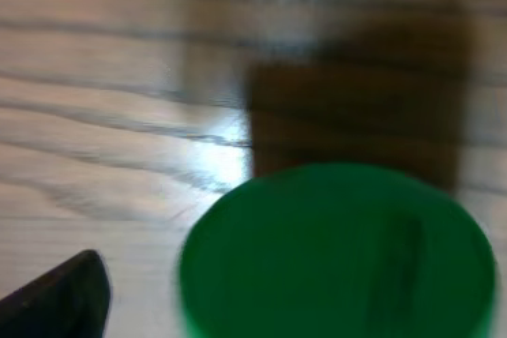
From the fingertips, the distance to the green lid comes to 0.5 inches.
